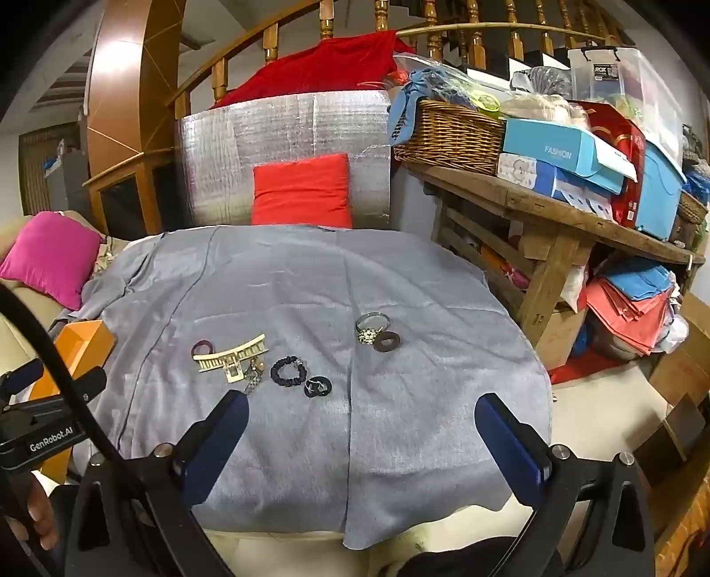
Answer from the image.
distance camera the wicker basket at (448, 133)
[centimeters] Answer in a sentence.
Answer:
The depth of the wicker basket at (448, 133) is 64.7 cm.
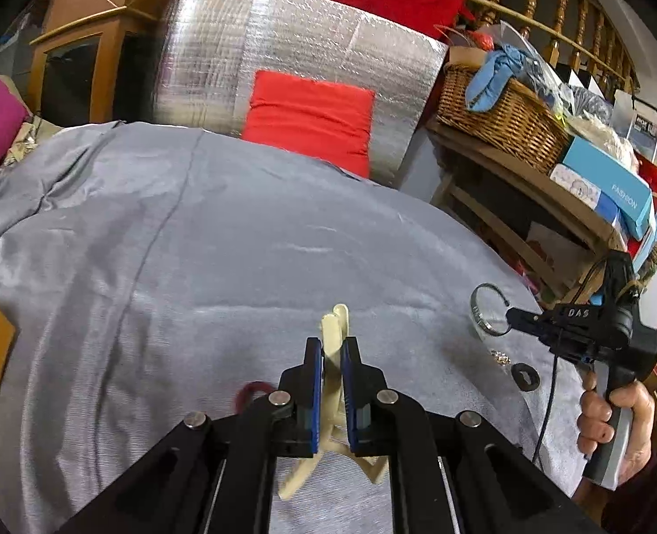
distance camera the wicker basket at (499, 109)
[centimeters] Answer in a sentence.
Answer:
The depth of the wicker basket at (499, 109) is 52.9 cm.
